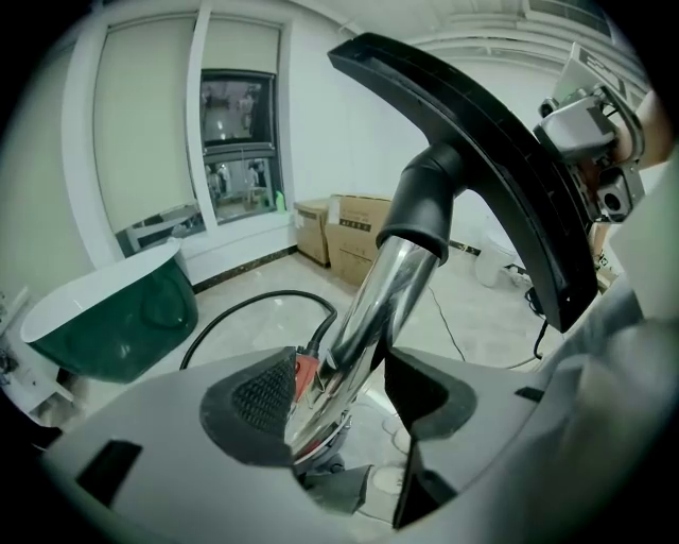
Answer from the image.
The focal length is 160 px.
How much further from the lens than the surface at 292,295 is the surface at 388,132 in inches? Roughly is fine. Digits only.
26
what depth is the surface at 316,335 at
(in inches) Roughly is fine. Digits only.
23
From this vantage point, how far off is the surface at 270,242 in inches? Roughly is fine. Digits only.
59
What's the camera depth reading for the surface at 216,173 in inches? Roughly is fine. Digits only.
43
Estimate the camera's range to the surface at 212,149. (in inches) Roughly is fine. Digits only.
38
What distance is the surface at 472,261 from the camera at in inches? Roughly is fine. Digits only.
61
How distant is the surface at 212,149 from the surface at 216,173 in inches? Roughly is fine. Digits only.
9
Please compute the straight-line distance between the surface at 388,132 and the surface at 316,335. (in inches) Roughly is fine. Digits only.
103
